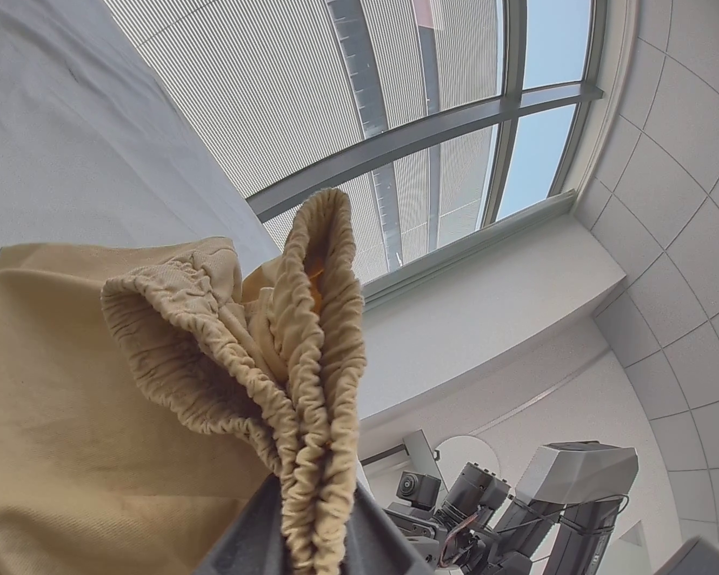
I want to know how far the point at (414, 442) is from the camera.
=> It's 2.08 m away.
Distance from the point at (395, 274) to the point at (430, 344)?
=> It comes to 0.56 m.
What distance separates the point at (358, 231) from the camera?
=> About 1.73 m.
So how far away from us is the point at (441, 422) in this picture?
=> About 2.38 m from the camera.
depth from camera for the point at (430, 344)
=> Its depth is about 2.01 m.
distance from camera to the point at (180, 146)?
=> I'd say 0.59 m.
